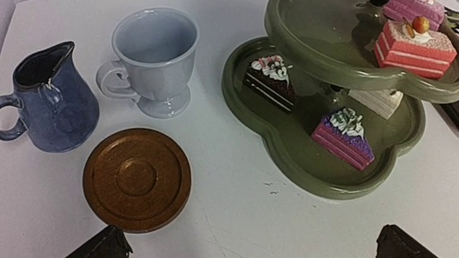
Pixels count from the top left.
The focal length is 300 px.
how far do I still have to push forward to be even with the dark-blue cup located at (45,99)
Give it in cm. 14.4cm
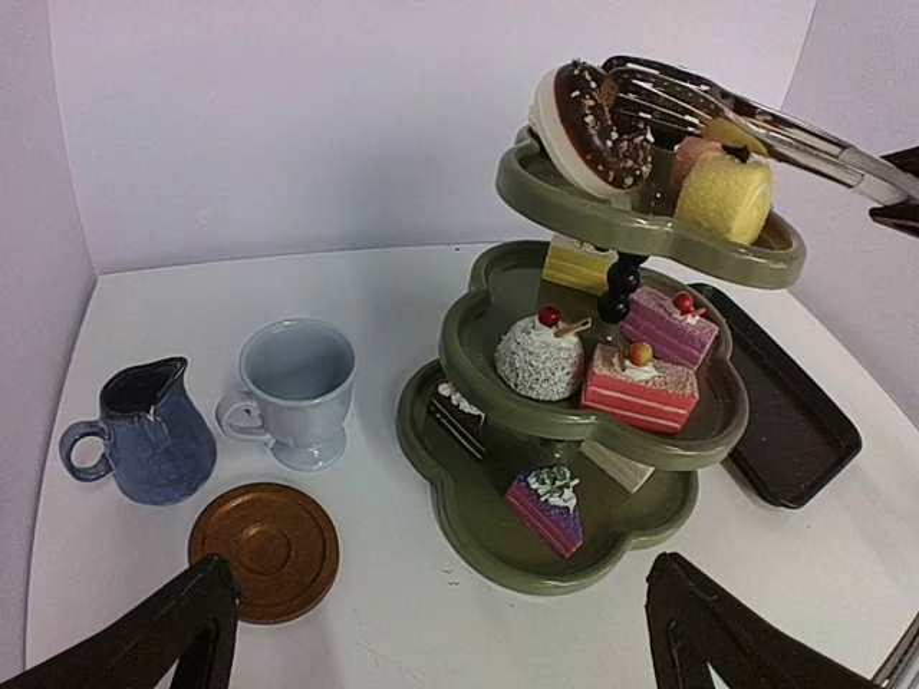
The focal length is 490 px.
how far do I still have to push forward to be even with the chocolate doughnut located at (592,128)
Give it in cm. 15.2cm
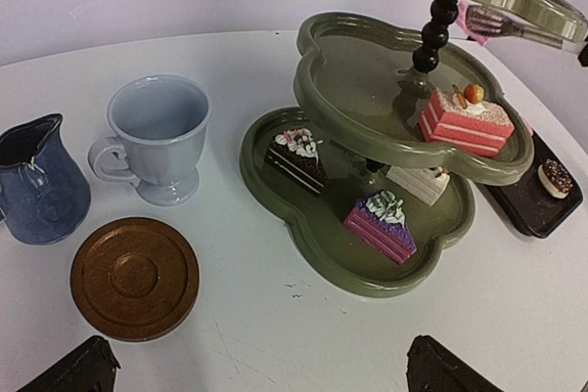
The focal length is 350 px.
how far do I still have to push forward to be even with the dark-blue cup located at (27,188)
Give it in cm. 14.8cm
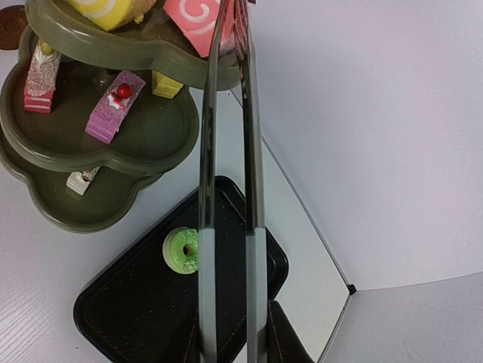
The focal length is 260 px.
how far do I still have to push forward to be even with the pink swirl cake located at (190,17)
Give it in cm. 11.3cm
